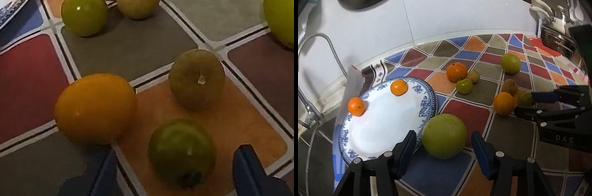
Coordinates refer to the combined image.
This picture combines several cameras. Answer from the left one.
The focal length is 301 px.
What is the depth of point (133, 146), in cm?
13.9
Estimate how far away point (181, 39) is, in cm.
18.3
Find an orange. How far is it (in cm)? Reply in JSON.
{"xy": [94, 108], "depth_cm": 12.3}
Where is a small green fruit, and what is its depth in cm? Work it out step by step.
Location: (182, 152)
Edge pixels: (163, 123), (201, 183)
Span in pixels = √((201 - 163)² + (183 - 123)²) = 71 px
Physical span ≈ 2.9 cm
Depth = focal length × physical span / span in pixels = 301 × 2.9 / 71 = 12.3 cm
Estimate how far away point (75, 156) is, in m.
0.136
